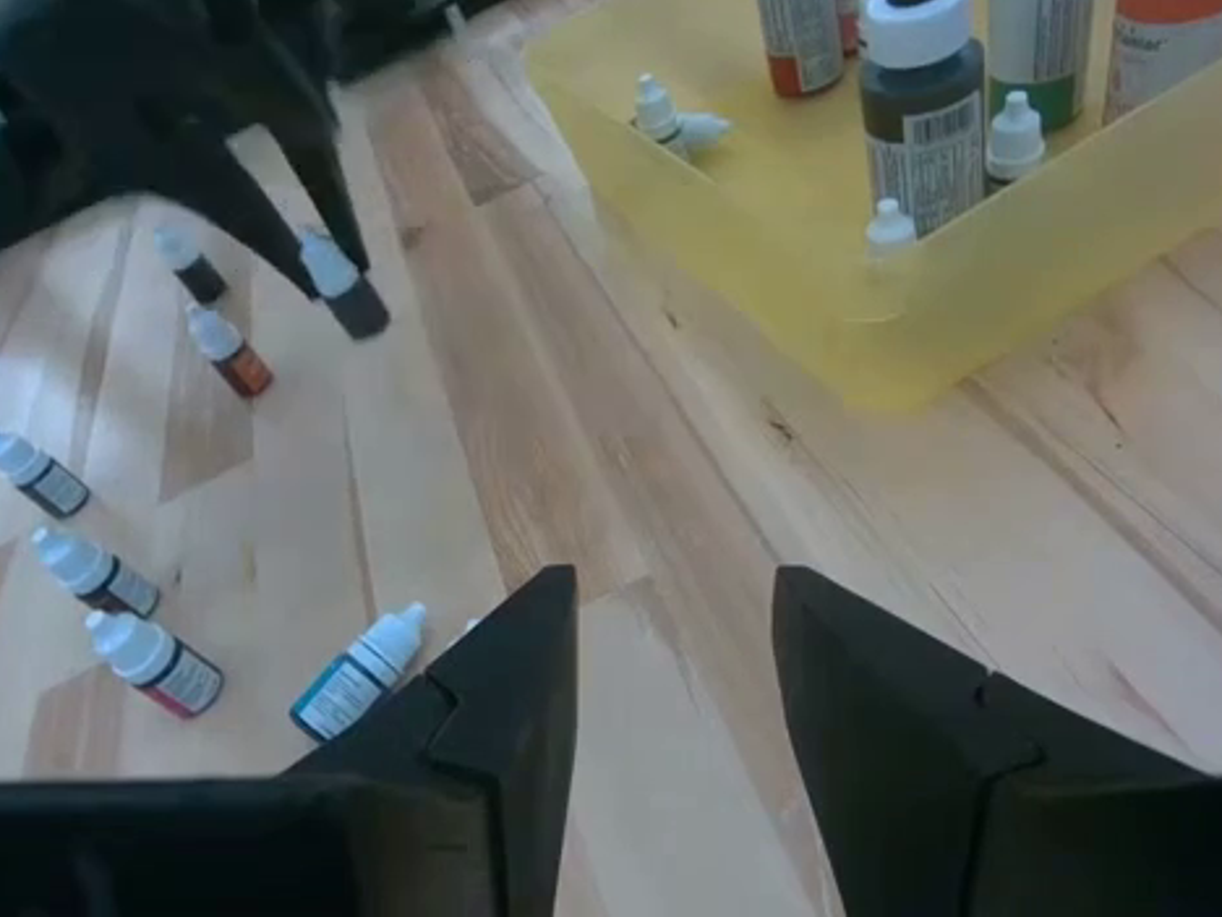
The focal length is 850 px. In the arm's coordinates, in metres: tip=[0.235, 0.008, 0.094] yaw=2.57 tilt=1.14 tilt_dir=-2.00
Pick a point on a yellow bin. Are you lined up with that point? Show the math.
Yellow bin: at (891, 327)
Going straight down, the gripper lands at: (794, 870)
Offset right in the picture ≈ 0.050 m
Offset up in the picture ≈ 0.122 m
Picture right, in the arm's axes = (cos(yaw), sin(yaw)) = (cos(2.57), sin(2.57)) = (-0.841, 0.541)
Picture up, in the arm's axes = (-sin(yaw), cos(yaw)) = (-0.541, -0.841)
Move = offset right × picture right + offset up × picture up = 0.050 × (-0.841, 0.541) + 0.122 × (-0.541, -0.841) = (-0.108, -0.076) m
Goal = tip + move = (0.235, 0.008) + (-0.108, -0.076) = (0.127, -0.068) m
Distance to move = √((-0.108)² + (-0.076)²) = 0.132 m
Lined up (within 0.02 m)? 0.132 ≥ 0.02, so no
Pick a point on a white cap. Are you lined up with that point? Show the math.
White cap: at (1014, 142)
Going straight down, the gripper lands at: (794, 870)
Offset right in the picture ≈ 0.104 m
Offset up in the picture ≈ 0.190 m
Picture right, in the arm's axes = (cos(yaw), sin(yaw)) = (cos(2.57), sin(2.57)) = (-0.841, 0.541)
Picture up, in the arm's axes = (-sin(yaw), cos(yaw)) = (-0.541, -0.841)
Move = offset right × picture right + offset up × picture up = 0.104 × (-0.841, 0.541) + 0.190 × (-0.541, -0.841) = (-0.190, -0.104) m
Goal = tip + move = (0.235, 0.008) + (-0.190, -0.104) = (0.045, -0.096) m
Distance to move = √((-0.190)² + (-0.104)²) = 0.217 m
Lined up (within 0.02 m)? 0.217 ≥ 0.02, so no
